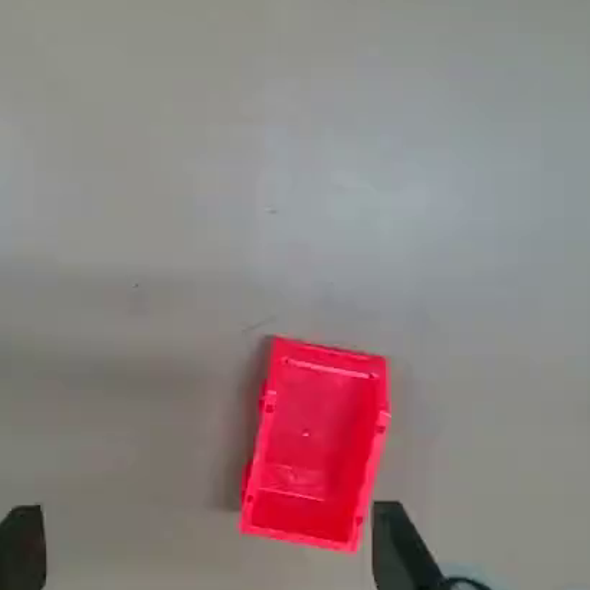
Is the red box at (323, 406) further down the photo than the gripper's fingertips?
No.
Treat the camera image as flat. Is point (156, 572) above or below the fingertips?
Below.
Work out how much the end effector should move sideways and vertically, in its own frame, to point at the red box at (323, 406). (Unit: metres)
Right: 0.087 m and down: 0.087 m.
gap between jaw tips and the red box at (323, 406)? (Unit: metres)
0.415 m.
